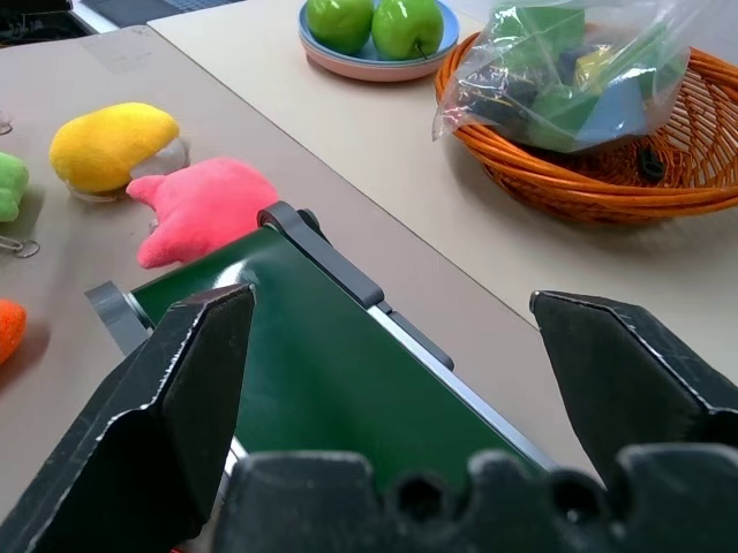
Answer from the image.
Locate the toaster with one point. Not found
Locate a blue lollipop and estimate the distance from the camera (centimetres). No blue lollipop visible
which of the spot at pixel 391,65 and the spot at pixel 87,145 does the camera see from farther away spot at pixel 391,65
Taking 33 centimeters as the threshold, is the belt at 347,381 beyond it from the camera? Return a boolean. False
